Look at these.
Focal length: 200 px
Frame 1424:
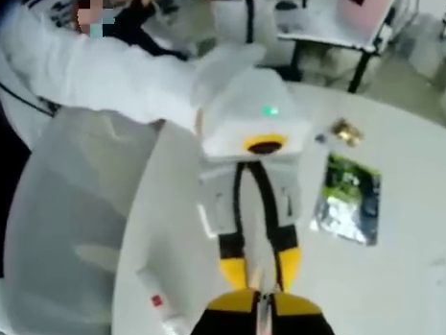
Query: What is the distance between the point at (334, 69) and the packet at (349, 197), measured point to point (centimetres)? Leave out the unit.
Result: 177.4
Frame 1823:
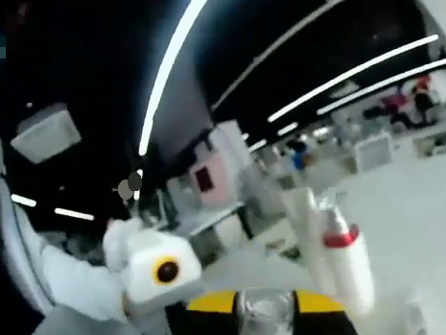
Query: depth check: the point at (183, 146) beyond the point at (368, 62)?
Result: no
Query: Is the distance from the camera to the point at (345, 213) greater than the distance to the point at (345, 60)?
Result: no
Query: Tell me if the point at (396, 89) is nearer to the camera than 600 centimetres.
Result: yes
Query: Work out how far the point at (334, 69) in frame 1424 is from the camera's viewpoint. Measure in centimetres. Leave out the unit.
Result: 154.6
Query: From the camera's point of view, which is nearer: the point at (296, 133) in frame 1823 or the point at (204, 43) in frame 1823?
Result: point at (204, 43) in frame 1823
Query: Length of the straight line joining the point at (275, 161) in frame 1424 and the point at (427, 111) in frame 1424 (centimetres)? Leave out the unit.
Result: 268.6
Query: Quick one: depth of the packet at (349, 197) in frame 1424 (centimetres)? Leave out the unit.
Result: 29.5
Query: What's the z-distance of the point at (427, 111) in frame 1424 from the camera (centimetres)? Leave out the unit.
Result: 142.1
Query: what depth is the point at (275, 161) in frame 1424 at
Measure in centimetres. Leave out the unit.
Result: 18.4
